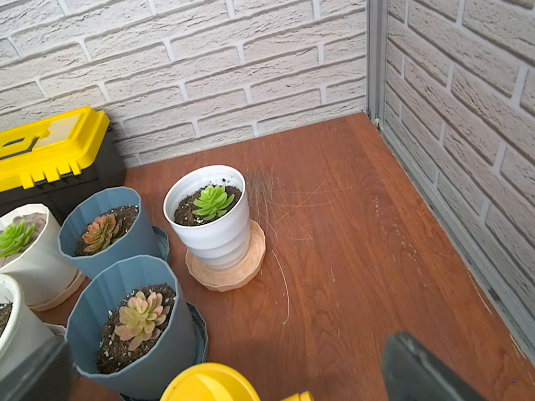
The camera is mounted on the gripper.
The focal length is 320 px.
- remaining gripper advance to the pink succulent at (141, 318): 20.9 centimeters
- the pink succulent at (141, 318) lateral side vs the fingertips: left
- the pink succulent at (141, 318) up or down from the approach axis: down
